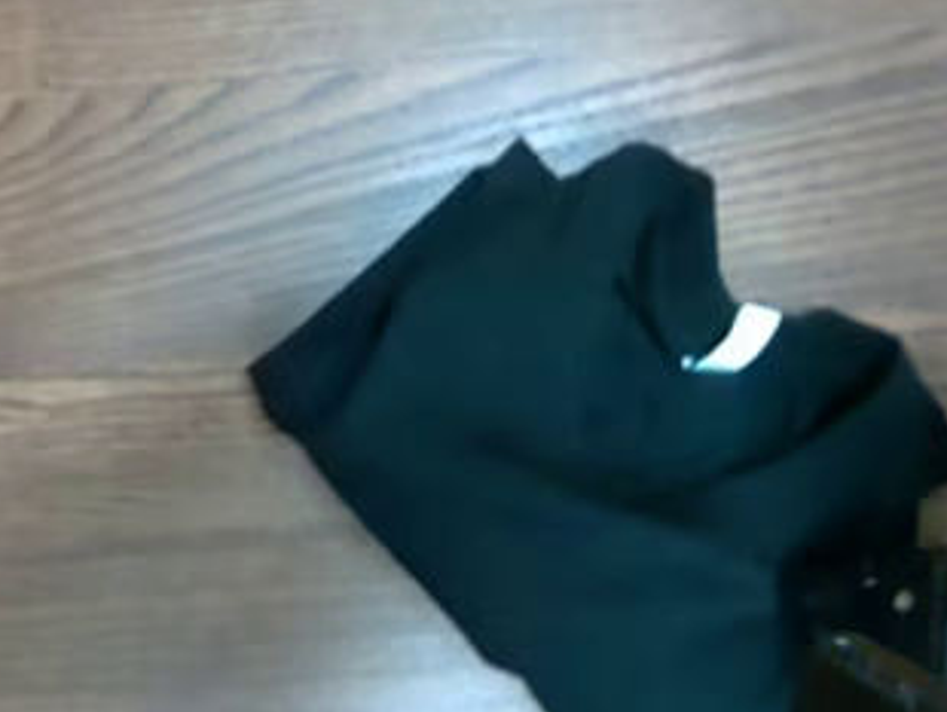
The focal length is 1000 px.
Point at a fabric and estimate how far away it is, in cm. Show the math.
Pixel: (603, 493)
Opposite edges: (468, 635), (809, 315)
Size in the image = √((809 - 468)² + (635 - 315)²) = 468 px
True size ≈ 19.3 cm
Distance = focal length × true size / size in the image = 1000 × 19.3 / 468 = 41.2 cm
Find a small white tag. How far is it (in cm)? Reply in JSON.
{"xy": [740, 346], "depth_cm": 39.6}
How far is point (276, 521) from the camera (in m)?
0.424
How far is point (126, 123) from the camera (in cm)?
43.1
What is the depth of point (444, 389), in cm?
39.2
